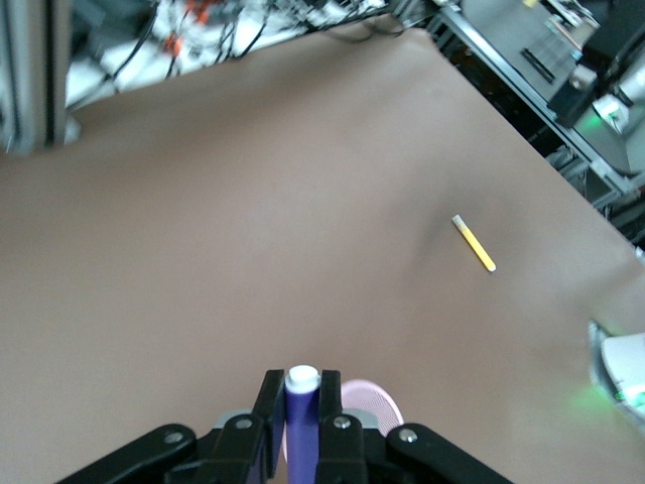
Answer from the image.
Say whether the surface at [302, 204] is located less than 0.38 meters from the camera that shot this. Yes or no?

No

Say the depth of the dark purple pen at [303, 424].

0.144 meters

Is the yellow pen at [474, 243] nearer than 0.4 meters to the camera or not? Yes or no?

No

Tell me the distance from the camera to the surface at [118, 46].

0.564 meters

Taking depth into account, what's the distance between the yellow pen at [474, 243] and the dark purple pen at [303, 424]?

0.713 meters

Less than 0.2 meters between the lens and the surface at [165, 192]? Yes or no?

No

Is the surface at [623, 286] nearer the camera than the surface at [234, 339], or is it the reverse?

The surface at [234, 339]

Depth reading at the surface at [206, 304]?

0.439 meters

